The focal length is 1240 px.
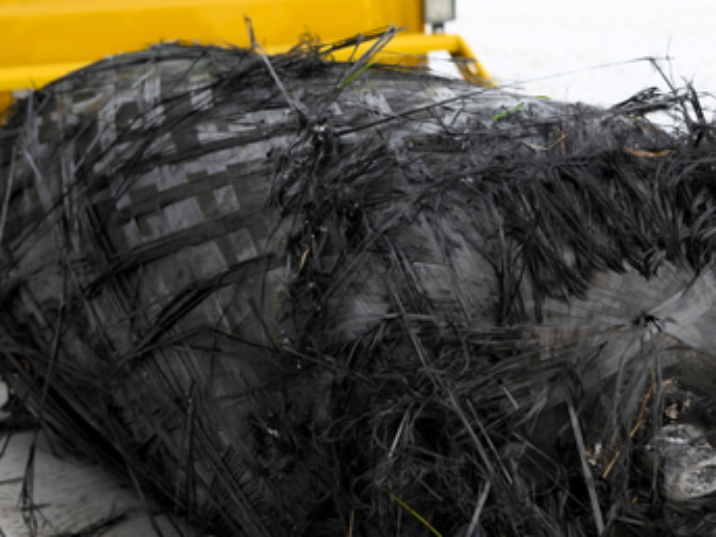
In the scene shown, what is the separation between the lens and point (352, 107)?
1.88 meters

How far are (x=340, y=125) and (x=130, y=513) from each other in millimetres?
994

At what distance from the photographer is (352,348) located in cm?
152

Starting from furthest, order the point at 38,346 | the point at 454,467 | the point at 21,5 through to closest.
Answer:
the point at 21,5 > the point at 38,346 > the point at 454,467

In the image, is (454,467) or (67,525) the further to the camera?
(67,525)

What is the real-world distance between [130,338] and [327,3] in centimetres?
235

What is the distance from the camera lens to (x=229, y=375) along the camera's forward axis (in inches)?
71.8

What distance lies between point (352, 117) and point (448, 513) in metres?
0.63

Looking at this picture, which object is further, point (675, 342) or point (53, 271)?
point (53, 271)

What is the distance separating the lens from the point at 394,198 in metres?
1.56

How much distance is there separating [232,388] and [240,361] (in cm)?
5

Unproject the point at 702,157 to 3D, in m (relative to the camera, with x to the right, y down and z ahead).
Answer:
(0.45, -0.15, 1.65)

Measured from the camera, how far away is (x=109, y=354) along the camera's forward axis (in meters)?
2.14

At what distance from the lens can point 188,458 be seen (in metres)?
1.91

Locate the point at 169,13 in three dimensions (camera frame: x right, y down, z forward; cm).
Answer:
(-59, -80, 390)

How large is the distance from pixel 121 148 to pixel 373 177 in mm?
745

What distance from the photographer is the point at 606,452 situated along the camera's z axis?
1.47 meters

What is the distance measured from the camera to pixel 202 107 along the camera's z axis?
6.93ft

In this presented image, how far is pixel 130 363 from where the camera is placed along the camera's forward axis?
206 centimetres

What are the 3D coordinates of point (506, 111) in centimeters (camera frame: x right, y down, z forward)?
(22, -23, 182)

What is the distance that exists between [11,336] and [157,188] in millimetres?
648

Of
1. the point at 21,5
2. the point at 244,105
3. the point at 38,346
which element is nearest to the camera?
the point at 244,105
